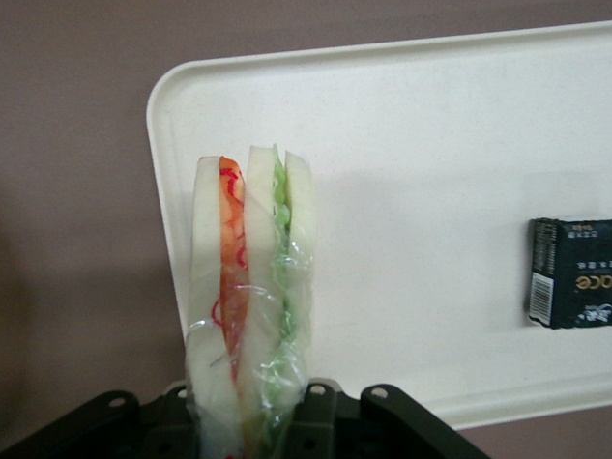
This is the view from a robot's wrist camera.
- camera distance difference the point at [518, 257] vs the point at [201, 377] (mm): 143
- range the point at [27, 179] to the sandwich @ [249, 288] (mm): 195
- estimated depth of the point at [540, 211] (mm): 258
- farthest of the sandwich @ [249, 288] and the point at [27, 179]: point at [27, 179]
- the point at [538, 56] depth estimate (mm): 246
